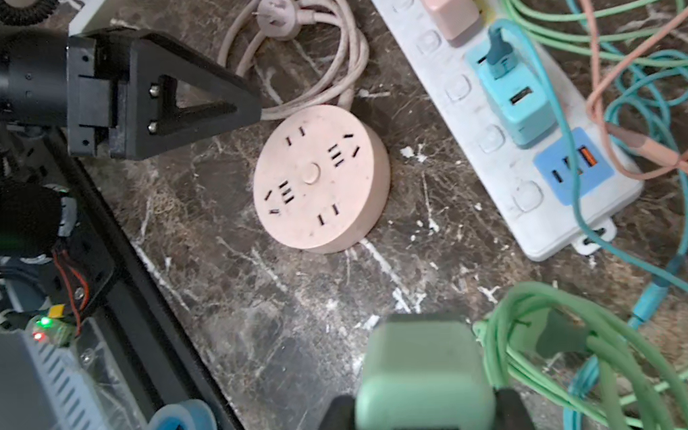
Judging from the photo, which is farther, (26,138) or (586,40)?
(26,138)

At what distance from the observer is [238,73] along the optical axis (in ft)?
1.360

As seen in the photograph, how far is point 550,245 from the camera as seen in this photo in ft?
0.806

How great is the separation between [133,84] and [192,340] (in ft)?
0.659

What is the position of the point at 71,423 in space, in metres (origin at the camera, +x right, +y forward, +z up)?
(-0.217, 0.444, -0.156)

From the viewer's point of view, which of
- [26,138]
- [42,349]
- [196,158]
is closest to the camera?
[196,158]

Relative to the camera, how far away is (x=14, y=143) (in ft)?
1.781

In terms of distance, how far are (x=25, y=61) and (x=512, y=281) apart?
0.310 m

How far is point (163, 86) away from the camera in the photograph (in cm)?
30.4

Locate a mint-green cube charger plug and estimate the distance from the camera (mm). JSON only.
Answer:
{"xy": [421, 367], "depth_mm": 89}

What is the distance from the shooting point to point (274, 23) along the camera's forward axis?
38.9 centimetres

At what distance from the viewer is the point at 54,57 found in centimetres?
29.1

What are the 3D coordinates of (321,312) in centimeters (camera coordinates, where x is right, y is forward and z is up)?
(-1.3, 34.7, -6.5)

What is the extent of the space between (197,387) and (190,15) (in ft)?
1.070

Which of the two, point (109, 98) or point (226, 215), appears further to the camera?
point (226, 215)

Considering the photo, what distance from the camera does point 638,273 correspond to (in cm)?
24.7

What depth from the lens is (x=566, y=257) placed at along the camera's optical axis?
26.7 cm

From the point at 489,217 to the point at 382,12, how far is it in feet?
0.535
